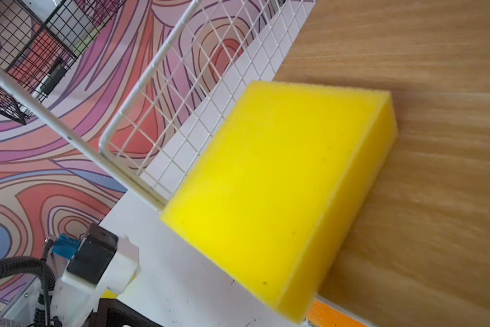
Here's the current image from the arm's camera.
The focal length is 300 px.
What does the yellow sponge at column 265, row 204 measure across? Roughly is fine.
=> around 0.07m
The yellow sponge at column 265, row 204 — depth? Roughly is fine.
=> around 0.12m
